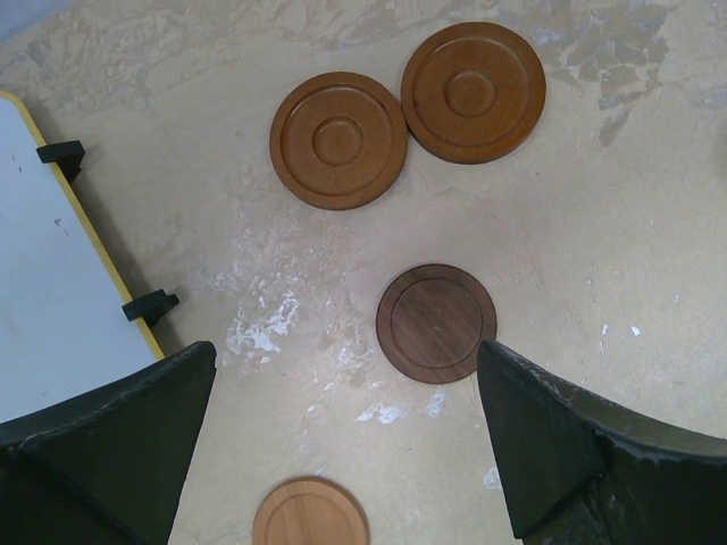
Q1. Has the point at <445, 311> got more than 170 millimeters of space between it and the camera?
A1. Yes

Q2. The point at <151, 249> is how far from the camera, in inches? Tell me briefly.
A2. Looking through the camera, the point at <151, 249> is about 14.5 inches away.

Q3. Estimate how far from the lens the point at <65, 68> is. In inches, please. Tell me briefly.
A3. The range from the camera to the point at <65, 68> is 15.2 inches.

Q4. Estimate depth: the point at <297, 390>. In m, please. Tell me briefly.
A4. Relative to the camera, the point at <297, 390> sits at a depth of 0.347 meters.

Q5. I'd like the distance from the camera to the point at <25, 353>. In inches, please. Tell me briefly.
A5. Along the camera's viewing axis, the point at <25, 353> is 11.8 inches out.

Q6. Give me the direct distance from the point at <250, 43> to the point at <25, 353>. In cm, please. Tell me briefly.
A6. The distance of the point at <250, 43> from the point at <25, 353> is about 29.2 centimeters.

